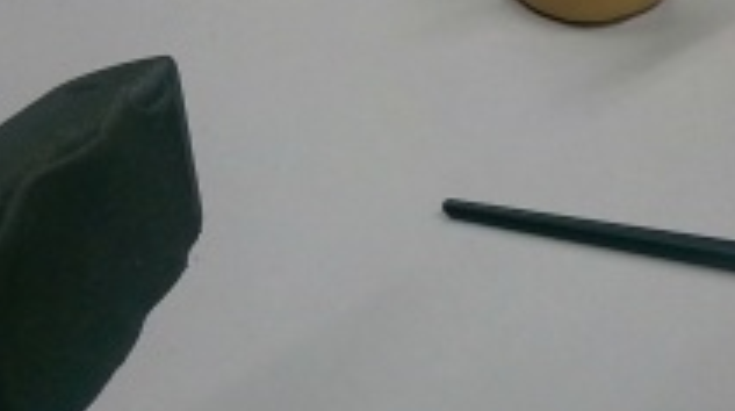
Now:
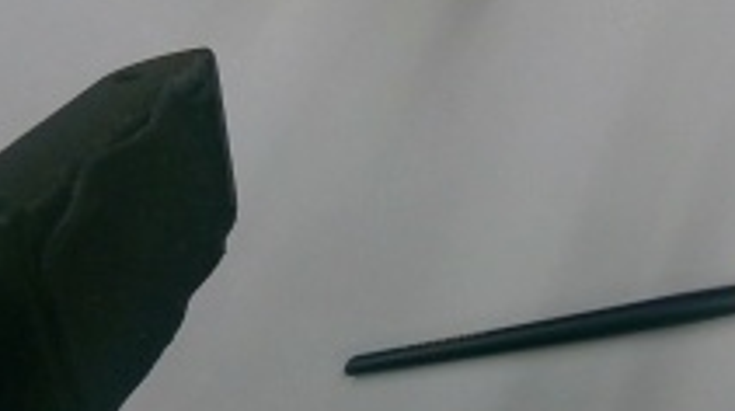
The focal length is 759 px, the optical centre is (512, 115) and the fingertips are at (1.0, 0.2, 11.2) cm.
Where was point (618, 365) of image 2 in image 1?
[681, 292]
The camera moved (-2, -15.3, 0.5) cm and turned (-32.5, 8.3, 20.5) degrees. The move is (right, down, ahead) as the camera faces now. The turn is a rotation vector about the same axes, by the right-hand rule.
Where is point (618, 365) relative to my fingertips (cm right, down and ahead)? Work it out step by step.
In image 1: (681, 292)
Lens distortion: small
With the camera's turn undone = (681, 292) rotated by (32.5, -8.3, -20.5) degrees = (546, -196)
Shift in y = -196 - 365 = -561 px
Pixels from centre = -196 - 115 = -311 px
Depth = (focal length · move down - pixels from centre · move ahead) / shift = (759 · (-15.3) - (-311) · 0.5) / (-561) = (-11612.7 - (-155.5)) / (-561) = -11457.2 / (-561) = 20.4 cm
Right of the camera = (x - centre x) · depth / focal length = (618 - 512) · 20.4 / 759 = 2.8 cm
Down from the camera = (y - centre y) · depth / focal length = (365 - 115) · 20.4 / 759 = 6.7 cm
Offset = (right, down, depth) - fingertips = (2.8, 6.7, 20.4) - (1.0, 0.2, 11.2) = (1.8, 6.5, 9.2) cm
If I closed now, would that point be between the fingertips? no
